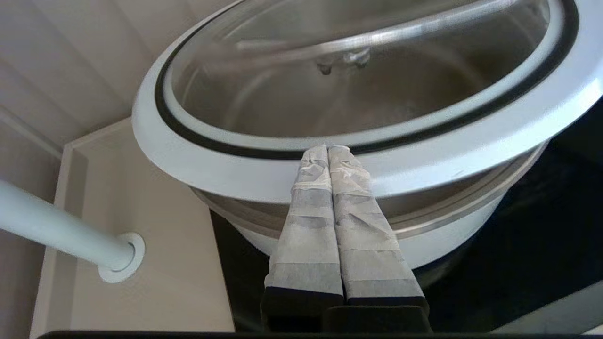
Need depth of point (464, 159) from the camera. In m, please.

0.124 m

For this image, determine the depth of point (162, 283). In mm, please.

326 mm

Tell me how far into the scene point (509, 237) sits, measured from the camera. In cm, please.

28.3 cm

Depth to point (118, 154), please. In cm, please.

45.8 cm

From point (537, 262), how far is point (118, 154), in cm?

52.8 cm

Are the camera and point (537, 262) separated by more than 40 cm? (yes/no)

No

